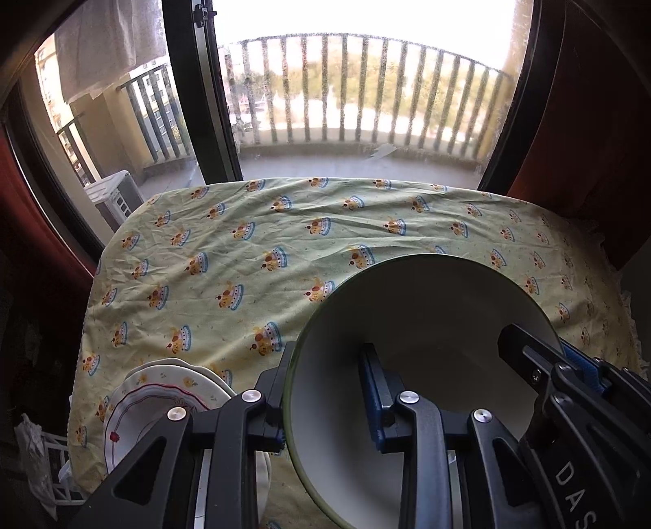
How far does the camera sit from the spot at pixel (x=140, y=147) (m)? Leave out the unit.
1.616
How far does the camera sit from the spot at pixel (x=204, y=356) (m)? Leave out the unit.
0.257
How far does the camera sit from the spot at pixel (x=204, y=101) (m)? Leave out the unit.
0.379
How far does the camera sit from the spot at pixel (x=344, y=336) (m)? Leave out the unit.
0.099
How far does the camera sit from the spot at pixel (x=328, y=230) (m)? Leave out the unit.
0.363
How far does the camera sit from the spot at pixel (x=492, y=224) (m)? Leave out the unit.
0.387
